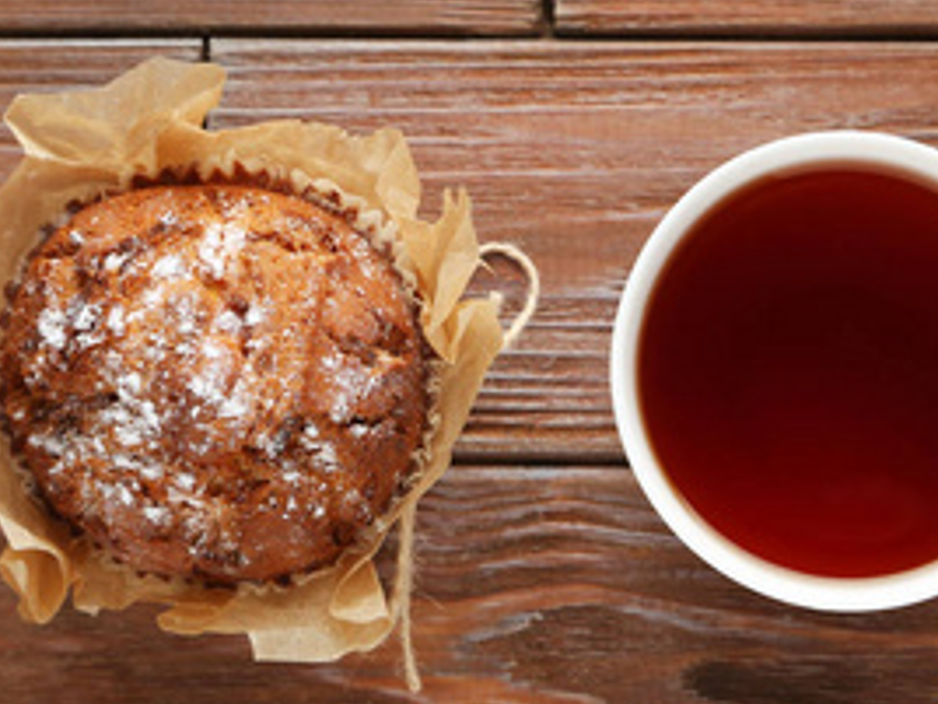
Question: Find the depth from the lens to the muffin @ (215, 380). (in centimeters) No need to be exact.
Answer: In this image, the depth of the muffin @ (215, 380) is roughly 41 cm.

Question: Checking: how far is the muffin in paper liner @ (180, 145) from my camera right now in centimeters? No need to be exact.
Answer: The depth of the muffin in paper liner @ (180, 145) is 43 cm.

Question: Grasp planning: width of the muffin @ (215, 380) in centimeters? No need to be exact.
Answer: The width across the muffin @ (215, 380) works out to 8 cm.

